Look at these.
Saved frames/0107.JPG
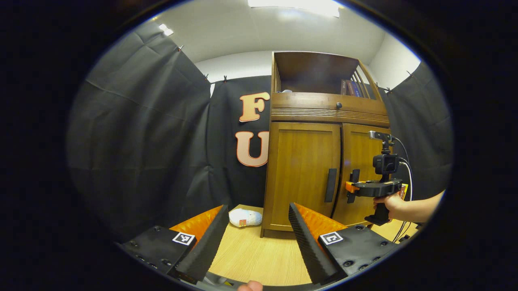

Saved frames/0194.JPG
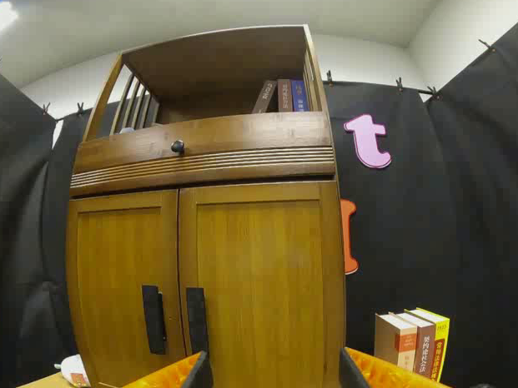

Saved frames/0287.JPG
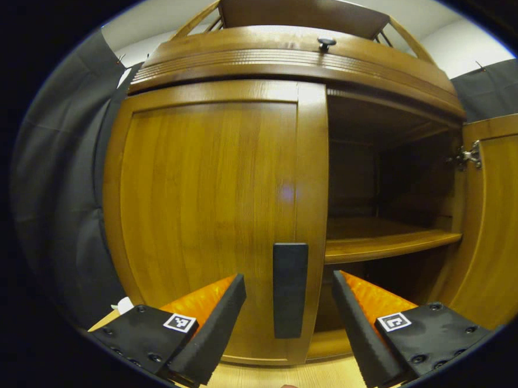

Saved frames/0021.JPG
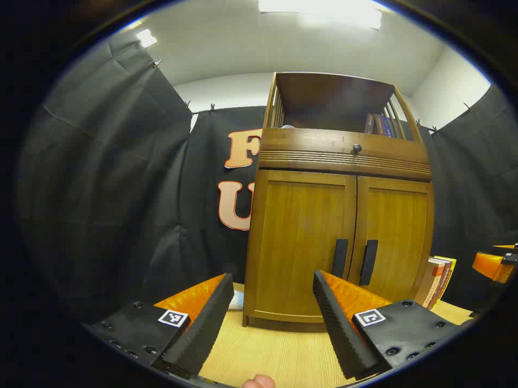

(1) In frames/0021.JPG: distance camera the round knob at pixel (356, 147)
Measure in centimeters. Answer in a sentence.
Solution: The round knob at pixel (356, 147) lies at roughly 43.5 centimetres from the camera.
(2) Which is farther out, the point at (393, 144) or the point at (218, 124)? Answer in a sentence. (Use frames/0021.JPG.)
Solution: Checking the point at (393, 144) against the point at (218, 124), the farther from the camera turns out to be the point at (218, 124).
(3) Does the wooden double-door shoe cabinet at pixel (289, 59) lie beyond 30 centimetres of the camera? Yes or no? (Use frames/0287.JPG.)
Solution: no
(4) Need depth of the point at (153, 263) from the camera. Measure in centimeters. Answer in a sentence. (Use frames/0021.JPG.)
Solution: The estimated depth of the point at (153, 263) from the camera is 78.7 centimetres.
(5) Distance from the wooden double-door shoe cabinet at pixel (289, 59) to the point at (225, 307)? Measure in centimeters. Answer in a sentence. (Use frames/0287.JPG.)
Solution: The point at (225, 307) and the wooden double-door shoe cabinet at pixel (289, 59) sit about 29.6 centimetres from each other.
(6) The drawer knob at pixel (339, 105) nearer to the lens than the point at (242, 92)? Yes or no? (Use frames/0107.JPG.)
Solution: yes
